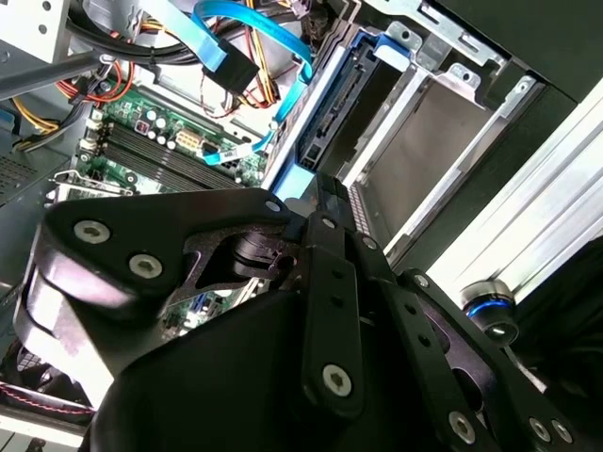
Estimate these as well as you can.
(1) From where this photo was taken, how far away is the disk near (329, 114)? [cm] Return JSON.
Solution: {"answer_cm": 19}
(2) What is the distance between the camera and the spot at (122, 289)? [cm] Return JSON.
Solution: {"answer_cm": 7}
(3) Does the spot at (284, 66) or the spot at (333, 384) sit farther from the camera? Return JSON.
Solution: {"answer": "spot at (284, 66)"}
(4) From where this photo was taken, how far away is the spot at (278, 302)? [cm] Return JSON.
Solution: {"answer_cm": 9}
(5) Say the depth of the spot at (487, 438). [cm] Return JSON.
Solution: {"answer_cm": 7}
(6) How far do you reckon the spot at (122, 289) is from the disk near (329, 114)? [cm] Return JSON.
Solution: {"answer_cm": 15}
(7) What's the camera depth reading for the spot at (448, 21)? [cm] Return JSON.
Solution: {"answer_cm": 16}
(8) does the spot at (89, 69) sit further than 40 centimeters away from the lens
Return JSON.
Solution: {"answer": false}
